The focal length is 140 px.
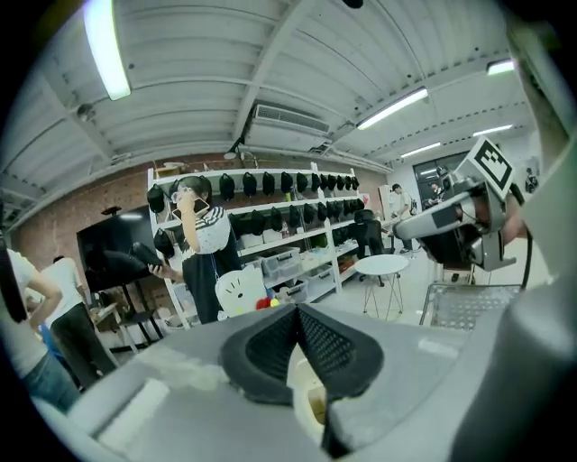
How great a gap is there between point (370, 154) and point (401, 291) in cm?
378.1

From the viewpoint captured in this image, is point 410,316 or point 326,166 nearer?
point 410,316

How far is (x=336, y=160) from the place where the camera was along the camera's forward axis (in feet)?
9.261

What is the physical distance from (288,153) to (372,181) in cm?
305.3

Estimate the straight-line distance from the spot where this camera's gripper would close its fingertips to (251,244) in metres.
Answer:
1.417

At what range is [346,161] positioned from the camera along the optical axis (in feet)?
9.558

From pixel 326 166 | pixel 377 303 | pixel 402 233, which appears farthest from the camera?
pixel 326 166

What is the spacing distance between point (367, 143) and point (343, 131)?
48.68 inches

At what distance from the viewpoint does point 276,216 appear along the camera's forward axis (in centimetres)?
141.1

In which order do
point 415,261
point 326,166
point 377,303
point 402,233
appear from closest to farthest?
point 402,233
point 377,303
point 415,261
point 326,166

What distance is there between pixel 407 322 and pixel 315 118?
9.216 feet

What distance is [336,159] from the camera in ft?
9.061

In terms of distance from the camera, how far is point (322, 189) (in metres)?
1.839

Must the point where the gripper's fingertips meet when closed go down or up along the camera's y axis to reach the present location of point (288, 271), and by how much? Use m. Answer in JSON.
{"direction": "down", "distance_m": 0.331}

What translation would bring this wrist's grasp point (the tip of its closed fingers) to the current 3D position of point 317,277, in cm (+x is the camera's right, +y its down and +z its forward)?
(31.7, 48.5, 163.3)

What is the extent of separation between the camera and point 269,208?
1.435 meters

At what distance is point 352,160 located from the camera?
2.953 meters

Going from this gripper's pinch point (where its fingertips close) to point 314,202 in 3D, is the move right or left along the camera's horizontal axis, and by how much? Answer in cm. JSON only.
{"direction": "right", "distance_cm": 26.9}

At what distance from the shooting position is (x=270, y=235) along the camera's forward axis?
154.7cm

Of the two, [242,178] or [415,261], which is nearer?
[242,178]

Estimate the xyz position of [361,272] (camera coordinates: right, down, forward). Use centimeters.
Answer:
(60.1, 31.6, 109.6)

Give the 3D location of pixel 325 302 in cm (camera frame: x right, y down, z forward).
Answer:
(46.7, 94.4, 180.8)

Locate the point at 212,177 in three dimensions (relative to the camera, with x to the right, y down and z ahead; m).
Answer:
(-0.783, -0.578, 1.139)

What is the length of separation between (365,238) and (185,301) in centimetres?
227.6

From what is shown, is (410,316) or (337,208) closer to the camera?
(410,316)

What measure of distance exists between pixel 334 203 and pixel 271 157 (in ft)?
4.409

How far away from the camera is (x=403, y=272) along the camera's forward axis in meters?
1.895
